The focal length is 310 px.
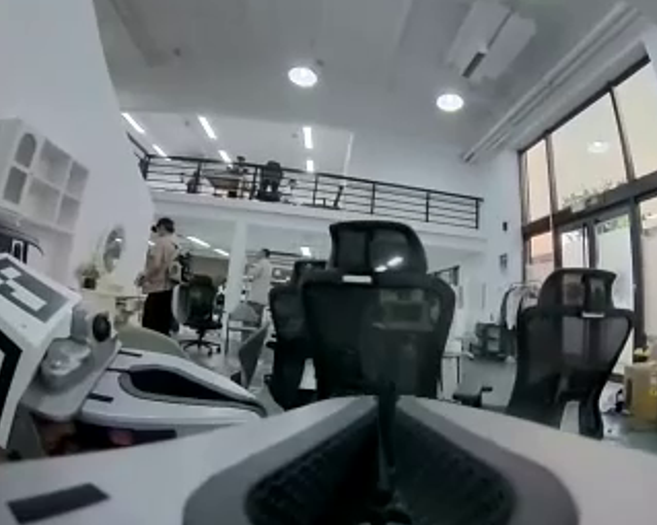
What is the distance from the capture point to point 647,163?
2.51 metres

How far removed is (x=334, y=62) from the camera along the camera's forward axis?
5289 millimetres

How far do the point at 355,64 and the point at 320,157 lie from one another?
6.809 feet

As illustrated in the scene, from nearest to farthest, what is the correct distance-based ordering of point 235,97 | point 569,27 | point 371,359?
1. point 371,359
2. point 569,27
3. point 235,97

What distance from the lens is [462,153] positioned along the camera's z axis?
6166mm

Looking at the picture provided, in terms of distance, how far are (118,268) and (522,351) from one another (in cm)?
424.1

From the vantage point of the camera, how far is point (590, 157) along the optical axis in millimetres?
3521

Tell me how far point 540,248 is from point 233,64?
21.966 feet

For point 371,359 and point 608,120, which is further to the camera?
point 608,120

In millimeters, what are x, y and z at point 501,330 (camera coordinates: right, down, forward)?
(2956, 1218, 4846)

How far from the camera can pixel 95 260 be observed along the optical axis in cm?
312.2

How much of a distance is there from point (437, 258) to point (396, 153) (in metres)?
2.39

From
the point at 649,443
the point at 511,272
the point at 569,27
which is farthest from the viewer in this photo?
the point at 511,272

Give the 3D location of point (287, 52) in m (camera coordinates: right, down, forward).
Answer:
(-0.886, -3.885, 5.231)

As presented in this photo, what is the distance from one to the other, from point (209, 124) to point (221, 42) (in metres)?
1.79

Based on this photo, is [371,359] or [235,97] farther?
[235,97]

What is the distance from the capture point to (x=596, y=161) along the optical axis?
11.153 feet

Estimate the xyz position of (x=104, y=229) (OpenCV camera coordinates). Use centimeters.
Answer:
(-250.2, -33.9, 321.0)

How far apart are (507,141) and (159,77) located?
286.38 inches

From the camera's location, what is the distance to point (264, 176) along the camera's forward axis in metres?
6.40

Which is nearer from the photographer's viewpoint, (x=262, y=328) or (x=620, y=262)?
(x=262, y=328)

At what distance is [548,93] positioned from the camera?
3859 millimetres

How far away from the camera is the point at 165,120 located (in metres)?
6.38
